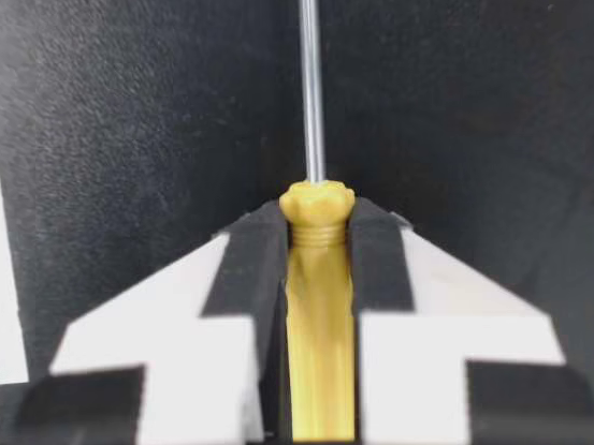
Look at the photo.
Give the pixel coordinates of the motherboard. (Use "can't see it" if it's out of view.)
can't see it
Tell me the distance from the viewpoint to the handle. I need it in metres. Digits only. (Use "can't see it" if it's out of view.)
0.124
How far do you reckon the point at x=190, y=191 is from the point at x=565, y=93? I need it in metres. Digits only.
0.095
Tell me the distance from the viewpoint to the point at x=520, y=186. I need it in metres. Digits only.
0.170
